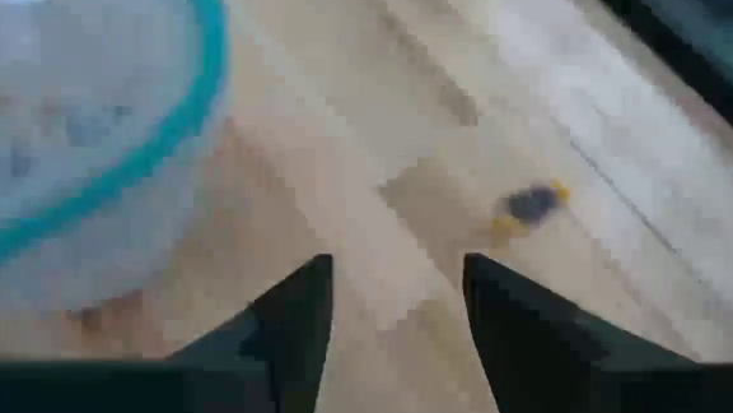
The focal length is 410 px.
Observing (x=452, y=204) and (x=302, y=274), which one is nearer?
(x=302, y=274)

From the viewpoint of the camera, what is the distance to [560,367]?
0.210 feet

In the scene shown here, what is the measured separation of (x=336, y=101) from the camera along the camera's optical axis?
0.194m

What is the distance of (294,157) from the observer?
0.177m

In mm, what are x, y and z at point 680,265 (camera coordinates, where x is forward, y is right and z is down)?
(208, 160, 30)

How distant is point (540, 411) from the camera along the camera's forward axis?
0.071 m

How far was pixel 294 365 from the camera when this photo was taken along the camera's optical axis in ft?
0.210

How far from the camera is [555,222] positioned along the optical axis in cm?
19.9

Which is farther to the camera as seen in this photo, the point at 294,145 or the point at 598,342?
the point at 294,145

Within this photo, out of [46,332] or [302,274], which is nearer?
[302,274]

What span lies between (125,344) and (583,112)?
0.250 m

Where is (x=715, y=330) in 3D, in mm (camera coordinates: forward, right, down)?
(197, 168, 60)

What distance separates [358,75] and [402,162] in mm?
51

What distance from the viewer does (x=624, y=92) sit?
25.5cm

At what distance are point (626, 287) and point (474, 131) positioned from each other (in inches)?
4.09

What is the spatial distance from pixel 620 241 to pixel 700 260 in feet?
0.163

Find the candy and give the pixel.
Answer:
(533, 203)

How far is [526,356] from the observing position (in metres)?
0.075
